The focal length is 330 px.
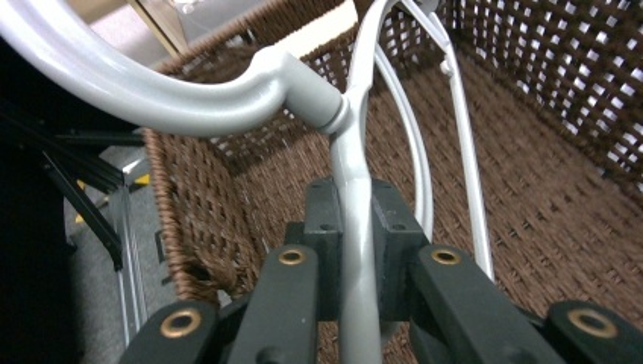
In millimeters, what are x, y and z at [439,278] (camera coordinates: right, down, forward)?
(23, 19, 65)

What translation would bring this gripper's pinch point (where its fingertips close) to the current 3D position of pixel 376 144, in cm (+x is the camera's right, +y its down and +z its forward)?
(3.9, -4.0, 17.4)

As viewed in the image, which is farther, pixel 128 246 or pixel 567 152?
pixel 128 246

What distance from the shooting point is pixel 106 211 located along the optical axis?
1.33 meters

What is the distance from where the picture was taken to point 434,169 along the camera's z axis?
26.2 cm

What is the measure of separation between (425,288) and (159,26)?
1.60m

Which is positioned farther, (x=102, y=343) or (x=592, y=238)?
(x=102, y=343)

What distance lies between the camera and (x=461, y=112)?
0.26m

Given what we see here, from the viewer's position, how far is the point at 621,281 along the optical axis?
197 millimetres

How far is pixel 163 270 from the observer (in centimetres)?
112.4

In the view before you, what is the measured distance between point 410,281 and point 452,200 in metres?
0.18

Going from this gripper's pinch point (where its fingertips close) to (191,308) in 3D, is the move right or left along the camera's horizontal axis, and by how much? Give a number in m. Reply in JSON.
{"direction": "left", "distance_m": 0.034}

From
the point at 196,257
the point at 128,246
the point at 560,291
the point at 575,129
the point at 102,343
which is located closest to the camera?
the point at 196,257

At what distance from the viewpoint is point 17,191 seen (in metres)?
1.00

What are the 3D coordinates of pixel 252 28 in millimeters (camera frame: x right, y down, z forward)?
(-49, -110, 233)

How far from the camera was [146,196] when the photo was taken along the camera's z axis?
4.253ft

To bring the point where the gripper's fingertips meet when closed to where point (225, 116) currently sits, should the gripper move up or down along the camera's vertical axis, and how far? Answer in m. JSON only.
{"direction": "up", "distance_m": 0.022}

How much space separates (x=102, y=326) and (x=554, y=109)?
1.34m

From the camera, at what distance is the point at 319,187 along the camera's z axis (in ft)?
0.34

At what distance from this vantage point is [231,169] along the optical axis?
1.020ft

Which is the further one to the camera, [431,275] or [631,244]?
[631,244]

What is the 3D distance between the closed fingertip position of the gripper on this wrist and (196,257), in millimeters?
104

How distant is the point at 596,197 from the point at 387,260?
0.725ft

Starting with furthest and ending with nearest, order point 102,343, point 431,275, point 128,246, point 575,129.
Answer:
point 128,246
point 102,343
point 575,129
point 431,275

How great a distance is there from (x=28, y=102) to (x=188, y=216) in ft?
3.65

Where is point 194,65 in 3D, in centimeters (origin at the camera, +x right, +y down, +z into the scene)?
(-9.0, -8.3, 23.4)

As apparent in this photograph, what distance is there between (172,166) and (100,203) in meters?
1.40
